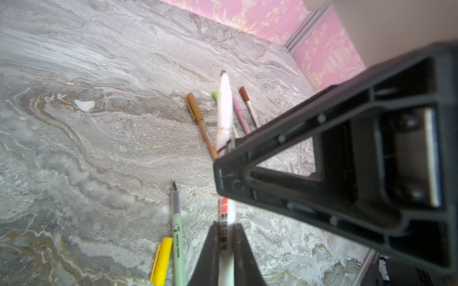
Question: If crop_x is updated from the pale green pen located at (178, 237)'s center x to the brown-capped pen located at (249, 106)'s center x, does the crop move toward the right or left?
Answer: right

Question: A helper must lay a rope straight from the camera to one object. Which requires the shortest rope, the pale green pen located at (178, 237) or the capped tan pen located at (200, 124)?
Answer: the pale green pen

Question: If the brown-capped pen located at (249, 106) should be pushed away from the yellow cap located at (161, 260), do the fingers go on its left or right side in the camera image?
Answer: left

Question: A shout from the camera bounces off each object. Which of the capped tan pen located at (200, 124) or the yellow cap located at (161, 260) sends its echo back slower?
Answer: the capped tan pen

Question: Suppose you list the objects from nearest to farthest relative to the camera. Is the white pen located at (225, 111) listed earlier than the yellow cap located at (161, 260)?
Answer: yes

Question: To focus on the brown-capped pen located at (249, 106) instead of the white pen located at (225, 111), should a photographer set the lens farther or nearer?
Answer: farther

